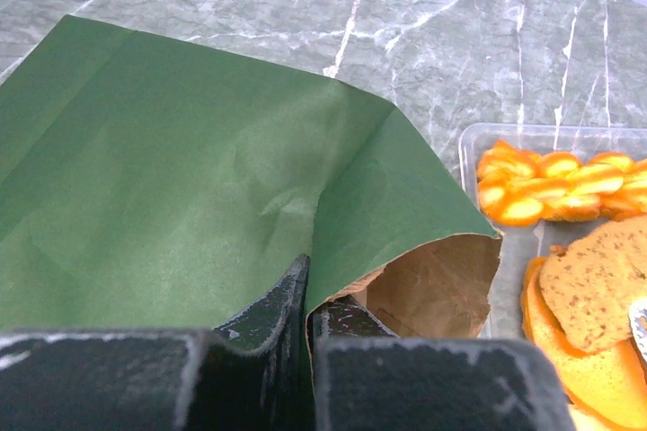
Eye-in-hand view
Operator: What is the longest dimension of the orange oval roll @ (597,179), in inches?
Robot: 2.0 in, roughly.
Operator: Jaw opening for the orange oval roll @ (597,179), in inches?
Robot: Roughly 1.0 in.
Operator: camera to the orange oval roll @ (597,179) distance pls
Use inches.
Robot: The depth is 13.2 in.
